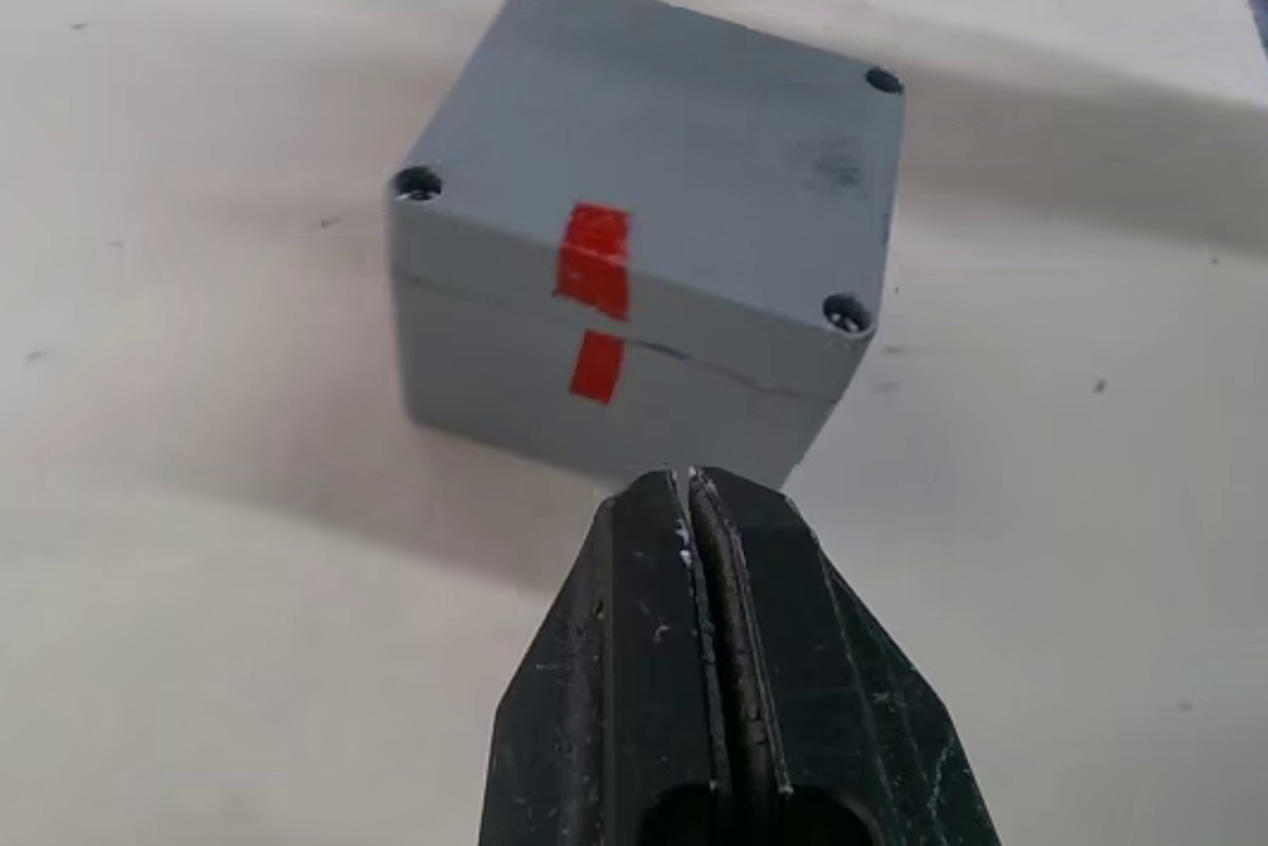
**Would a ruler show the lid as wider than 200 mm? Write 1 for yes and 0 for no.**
0

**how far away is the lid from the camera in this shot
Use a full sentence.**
The lid is at a depth of 150 mm.

